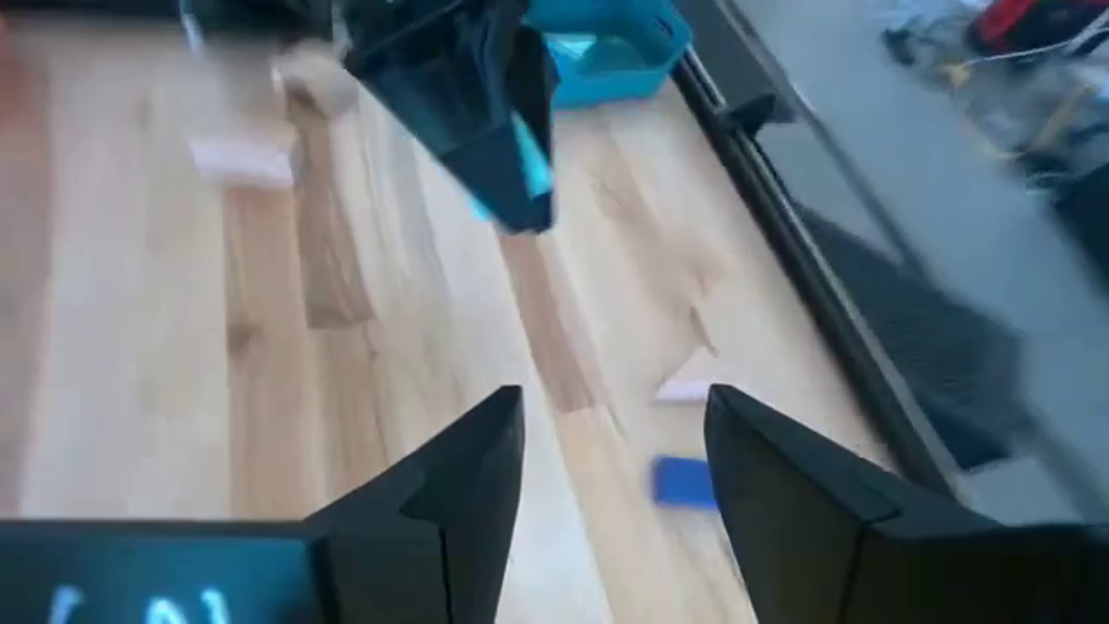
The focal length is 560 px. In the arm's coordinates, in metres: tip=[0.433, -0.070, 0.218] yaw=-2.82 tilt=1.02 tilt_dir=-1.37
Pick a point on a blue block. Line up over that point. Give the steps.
Blue block: pixel (680, 474)
Spot straight below the gripper: (496, 610)
Error right in the picture ≈ 0.102 m
Error up in the picture ≈ 0.075 m
Picture right, in the arm's axes = (cos(yaw), sin(yaw)) = (cos(-2.82), sin(-2.82)) = (-0.949, -0.316)
Picture up, in the arm's axes = (-sin(yaw), cos(yaw)) = (0.316, -0.949)
Move = error right × picture right + error up × picture up = 0.102 × (-0.949, -0.316) + 0.075 × (0.316, -0.949) = (-0.073, -0.103) m
Target = tip + move = (0.433, -0.070) + (-0.073, -0.103) = (0.360, -0.173) m
Length of the move = √((-0.073)² + (-0.103)²) = 0.126 m
Lined up already (within 0.02 m)? 0.126 ≥ 0.02, so no
